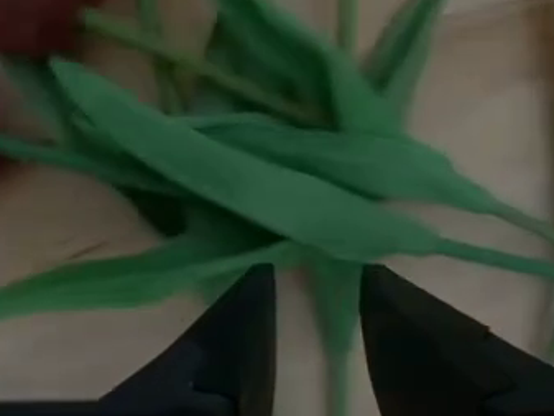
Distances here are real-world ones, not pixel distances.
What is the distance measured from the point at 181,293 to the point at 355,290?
47 mm

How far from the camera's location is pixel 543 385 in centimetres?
5.9

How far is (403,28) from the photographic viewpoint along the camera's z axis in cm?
15.0

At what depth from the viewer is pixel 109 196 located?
14.0 centimetres

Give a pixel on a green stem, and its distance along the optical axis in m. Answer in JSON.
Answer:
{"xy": [331, 323], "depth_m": 0.151}

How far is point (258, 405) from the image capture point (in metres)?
0.076

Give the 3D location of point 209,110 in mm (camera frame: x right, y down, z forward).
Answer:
(-17, -25, 135)

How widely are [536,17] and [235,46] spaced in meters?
0.093

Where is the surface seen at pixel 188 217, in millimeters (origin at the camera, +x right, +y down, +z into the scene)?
(-23, 2, 135)

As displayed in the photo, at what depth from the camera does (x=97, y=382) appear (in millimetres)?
146

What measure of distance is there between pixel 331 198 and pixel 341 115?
0.021 meters

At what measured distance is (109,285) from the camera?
128 mm

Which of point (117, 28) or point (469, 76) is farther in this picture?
point (469, 76)

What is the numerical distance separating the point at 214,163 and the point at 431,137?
0.070m

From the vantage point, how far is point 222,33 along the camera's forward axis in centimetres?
13.7

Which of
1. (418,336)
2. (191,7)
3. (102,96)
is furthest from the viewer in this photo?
(191,7)

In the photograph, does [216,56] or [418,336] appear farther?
[216,56]

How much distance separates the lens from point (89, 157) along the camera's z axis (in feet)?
0.423
